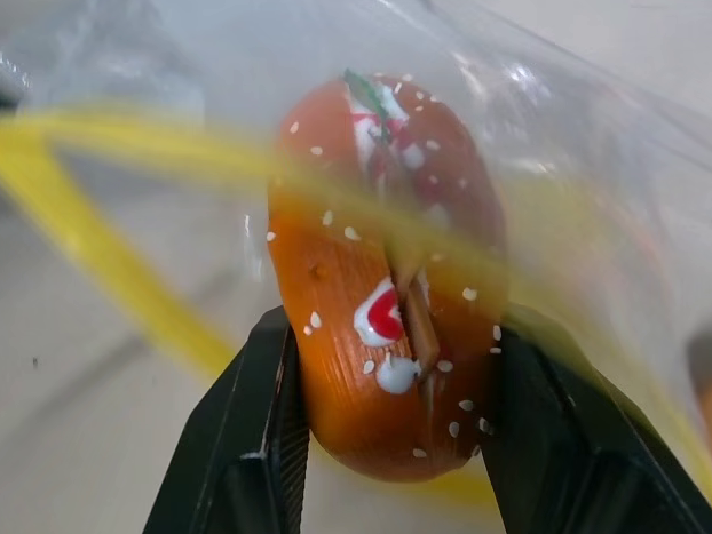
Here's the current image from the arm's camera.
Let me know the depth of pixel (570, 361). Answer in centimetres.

6.8

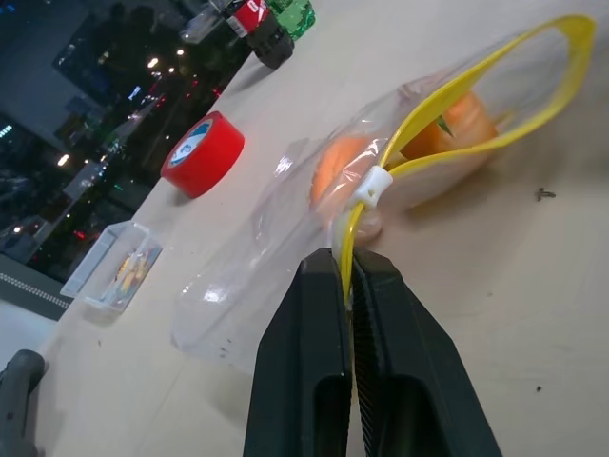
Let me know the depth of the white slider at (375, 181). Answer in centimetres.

9.6

